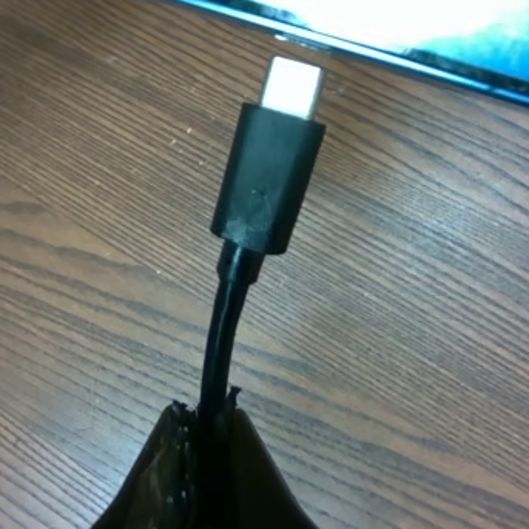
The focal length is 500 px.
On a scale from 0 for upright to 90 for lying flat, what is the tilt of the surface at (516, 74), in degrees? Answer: 60
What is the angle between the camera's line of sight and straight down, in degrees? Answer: 8
